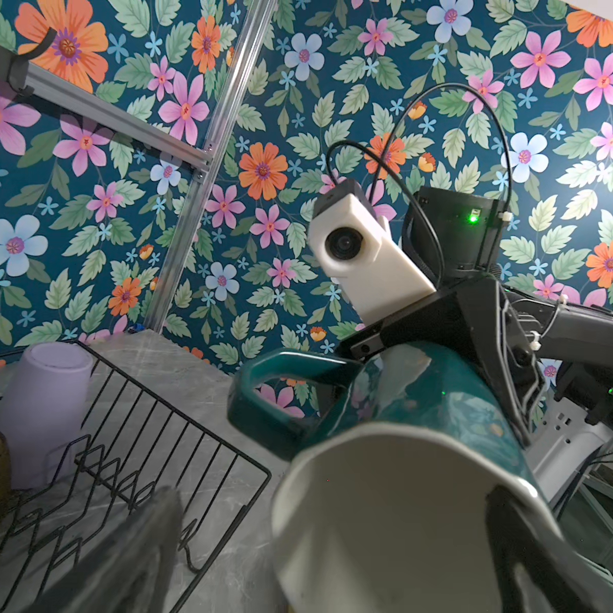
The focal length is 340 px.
For alignment with the dish rack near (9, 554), how much vertical motion in the tool frame does the gripper need (cm)?
26.1 centimetres down
Is the lilac tumbler to your left, gripper-wise? Return a boolean.
true
The dish rack: still ahead of the fingertips after they advance 8 centimetres in the direction they face? Return a boolean.
true
